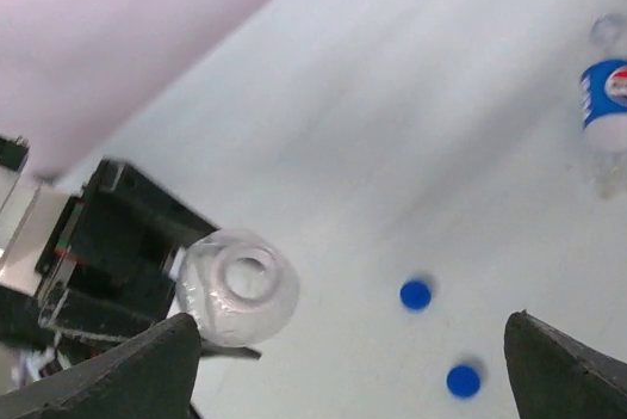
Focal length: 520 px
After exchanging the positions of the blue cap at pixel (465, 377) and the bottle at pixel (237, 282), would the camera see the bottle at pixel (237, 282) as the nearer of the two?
no
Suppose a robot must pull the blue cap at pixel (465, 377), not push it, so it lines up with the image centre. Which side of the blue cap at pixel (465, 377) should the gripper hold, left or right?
left
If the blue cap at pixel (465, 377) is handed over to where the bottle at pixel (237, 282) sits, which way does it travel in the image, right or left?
left
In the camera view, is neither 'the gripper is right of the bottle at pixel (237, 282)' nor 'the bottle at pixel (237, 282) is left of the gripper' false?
yes
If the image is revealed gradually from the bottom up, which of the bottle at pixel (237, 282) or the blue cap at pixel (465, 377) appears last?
the bottle
